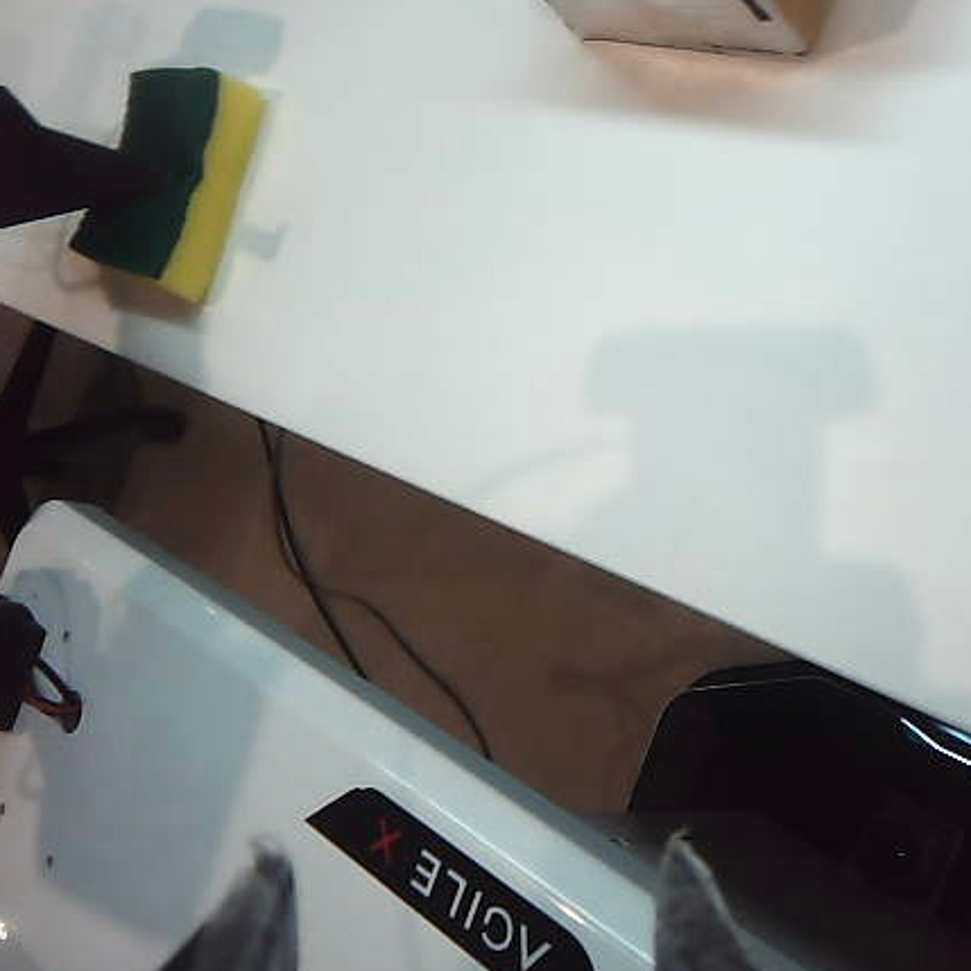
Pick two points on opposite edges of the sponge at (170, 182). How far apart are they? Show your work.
Real size ≈ 9.9 cm
Edges: (138, 272), (212, 70)
Apparent size = √((212 - 138)² + (272 - 70)²) = 215 px
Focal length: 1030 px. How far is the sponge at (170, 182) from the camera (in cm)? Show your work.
Distance from the camera = focal length · real size / apparent size = 1030 · 9.9 / 215 = 47.4 cm
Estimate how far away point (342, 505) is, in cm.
153.7
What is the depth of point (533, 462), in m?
0.365
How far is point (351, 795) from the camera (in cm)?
39.2
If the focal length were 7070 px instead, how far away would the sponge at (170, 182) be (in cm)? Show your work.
Distance from the camera = focal length · real size / apparent size = 7070 · 9.9 / 215 = 325.5 cm
